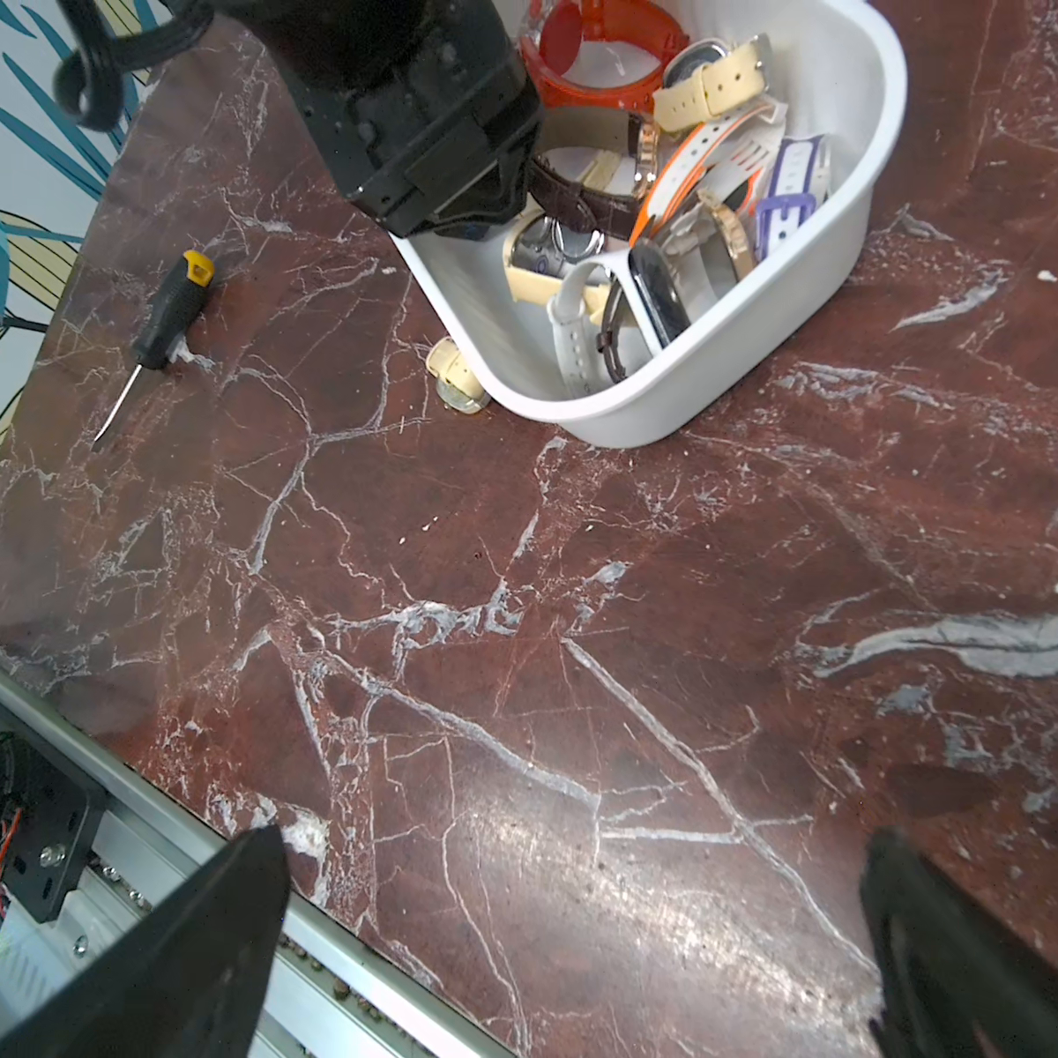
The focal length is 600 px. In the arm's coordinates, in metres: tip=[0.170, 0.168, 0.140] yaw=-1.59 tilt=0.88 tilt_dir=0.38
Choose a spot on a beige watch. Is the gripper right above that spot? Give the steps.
Beige watch: pixel (726, 82)
Spot straight below the gripper: (725, 795)
Gap right in the picture ≈ 0.031 m
Gap up in the picture ≈ 0.221 m
Picture right, in the arm's axes = (cos(yaw), sin(yaw)) = (cos(-1.59), sin(-1.59)) = (-0.019, -1.000)
Picture up, in the arm's axes = (-sin(yaw), cos(yaw)) = (1.000, -0.019)
Move = gap right × picture right + gap up × picture up = 0.031 × (-0.019, -1.000) + 0.221 × (1.000, -0.019) = (0.220, -0.035) m
Target = tip + move = (0.170, 0.168) + (0.220, -0.035) = (0.390, 0.133) m
Length of the move = √(0.220² + (-0.035)²) = 0.223 m
Lined up (within 0.02 m)? 0.223 ≥ 0.02, so no
